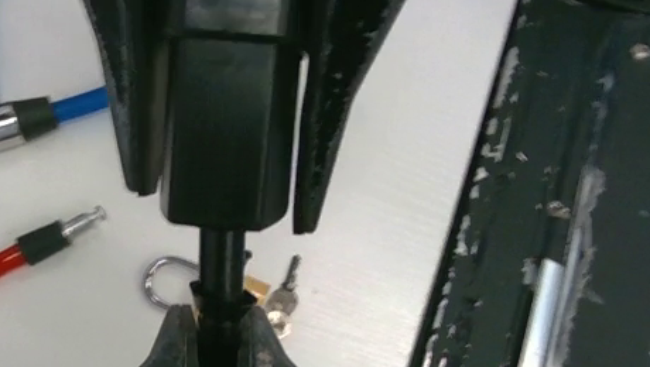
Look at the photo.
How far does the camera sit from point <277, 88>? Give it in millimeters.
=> Its depth is about 100 mm.
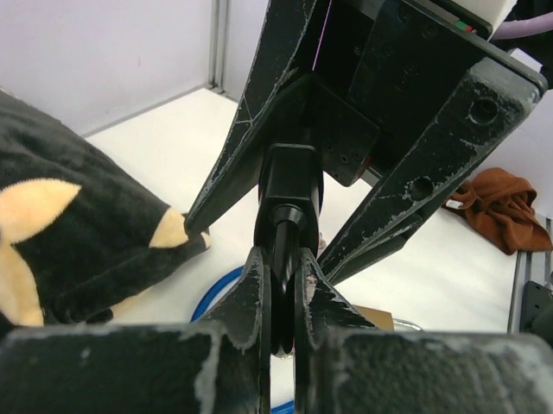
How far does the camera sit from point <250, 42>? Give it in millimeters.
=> Its depth is about 823 mm.
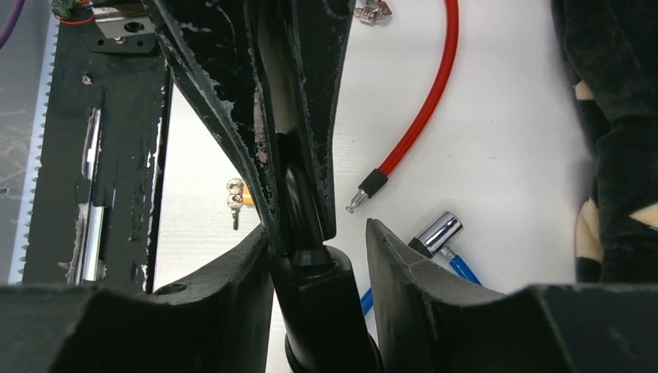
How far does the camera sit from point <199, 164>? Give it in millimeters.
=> Its depth is about 330 mm.
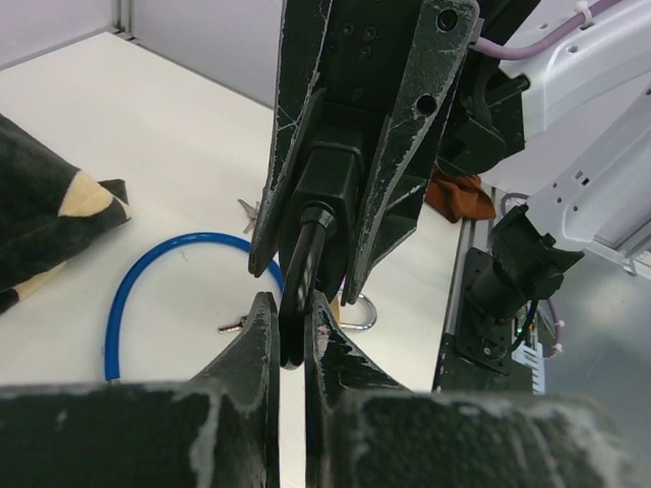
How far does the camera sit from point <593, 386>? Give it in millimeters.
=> Its depth is about 556 mm.
